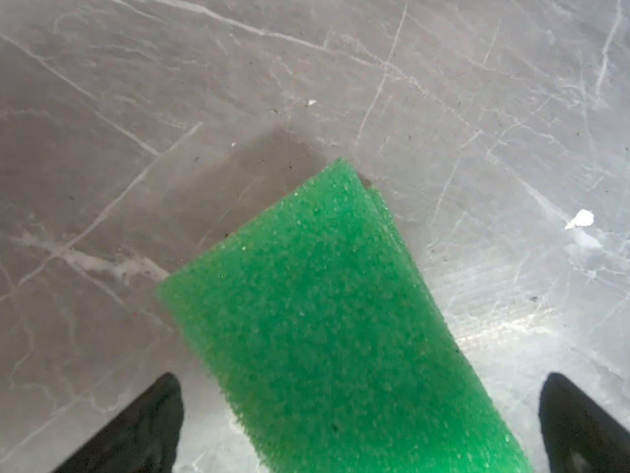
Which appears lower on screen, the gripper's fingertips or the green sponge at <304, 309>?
the gripper's fingertips
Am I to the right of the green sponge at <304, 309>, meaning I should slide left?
yes
